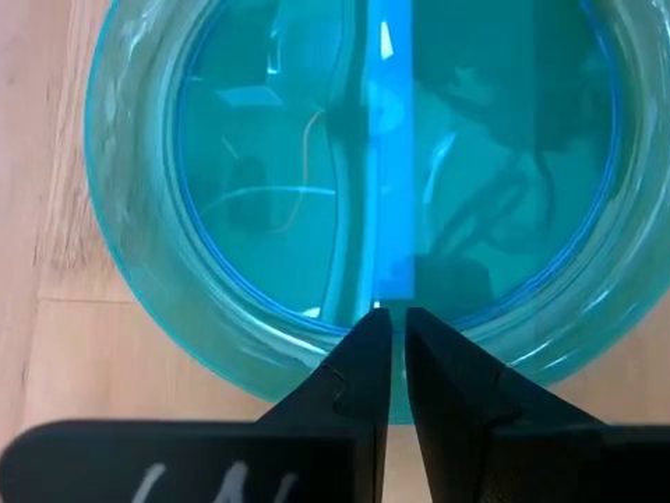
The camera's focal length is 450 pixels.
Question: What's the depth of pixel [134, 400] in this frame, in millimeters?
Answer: Depth: 127 millimeters.

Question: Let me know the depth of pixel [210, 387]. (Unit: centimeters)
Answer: The depth is 12.3 centimeters.

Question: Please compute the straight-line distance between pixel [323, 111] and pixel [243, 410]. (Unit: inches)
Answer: Around 3.3 inches, point to point.

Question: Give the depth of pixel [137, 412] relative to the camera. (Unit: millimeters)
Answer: I'd estimate 126 millimeters.

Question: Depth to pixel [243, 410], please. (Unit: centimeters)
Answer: 12.0 centimeters or so.

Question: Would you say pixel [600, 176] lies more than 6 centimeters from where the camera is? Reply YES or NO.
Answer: YES

